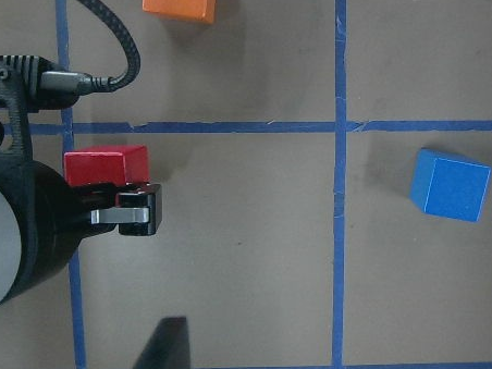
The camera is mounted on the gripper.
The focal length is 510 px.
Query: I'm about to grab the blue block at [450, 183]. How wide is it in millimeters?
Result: 62
